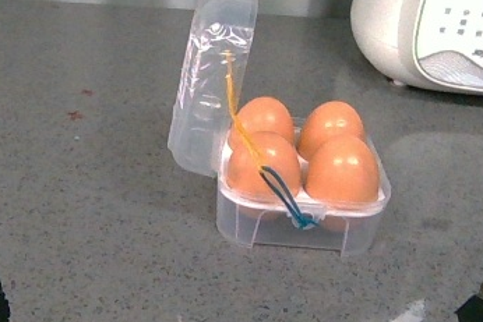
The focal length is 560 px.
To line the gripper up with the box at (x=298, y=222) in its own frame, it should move 0.053 metres right and 0.101 metres down.
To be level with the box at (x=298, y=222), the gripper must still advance 0.176 metres.
